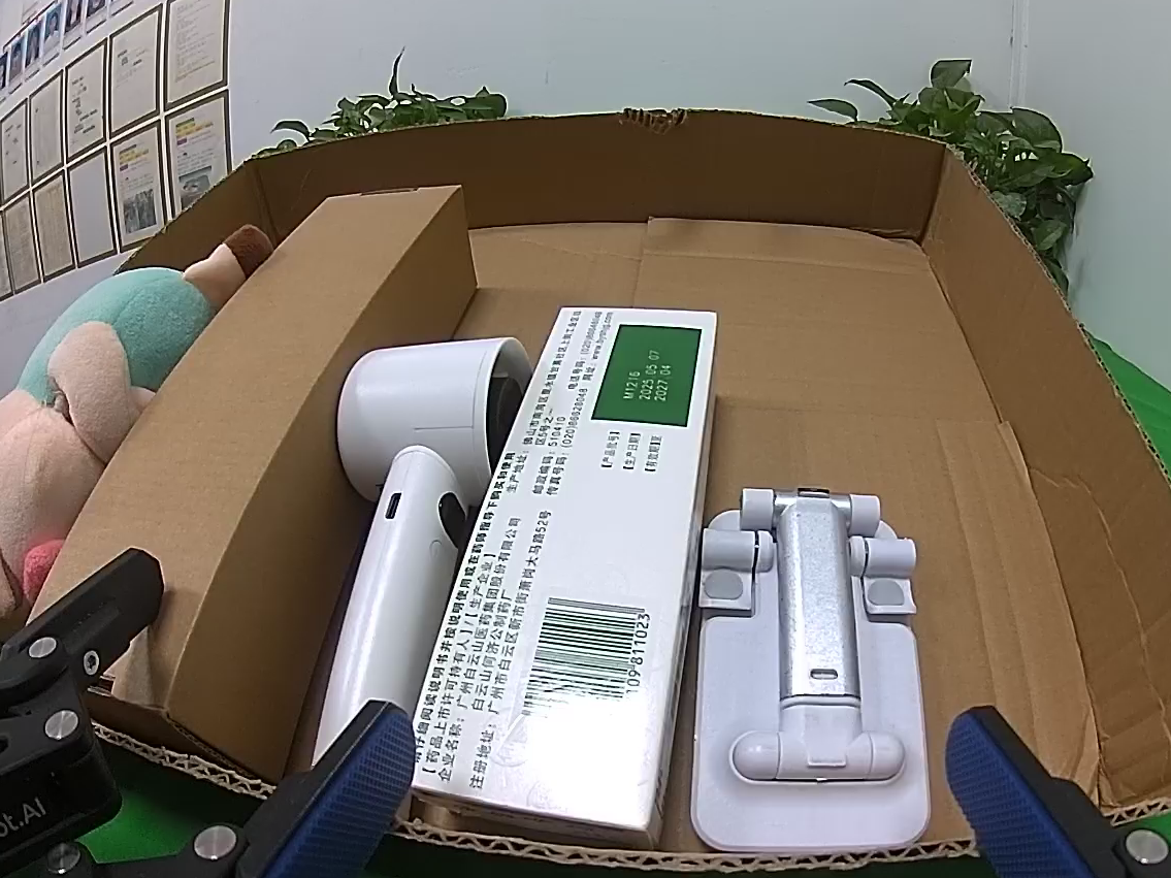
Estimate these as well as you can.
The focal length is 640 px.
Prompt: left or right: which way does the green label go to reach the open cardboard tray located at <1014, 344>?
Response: right

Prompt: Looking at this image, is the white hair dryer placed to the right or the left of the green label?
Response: left

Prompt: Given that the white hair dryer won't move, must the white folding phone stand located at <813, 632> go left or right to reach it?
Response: left

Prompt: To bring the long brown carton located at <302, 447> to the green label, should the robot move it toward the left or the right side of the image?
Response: right

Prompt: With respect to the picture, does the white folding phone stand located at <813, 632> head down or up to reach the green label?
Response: up

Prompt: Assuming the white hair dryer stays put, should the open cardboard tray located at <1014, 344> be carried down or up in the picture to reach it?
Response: down

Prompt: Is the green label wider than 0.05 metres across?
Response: no

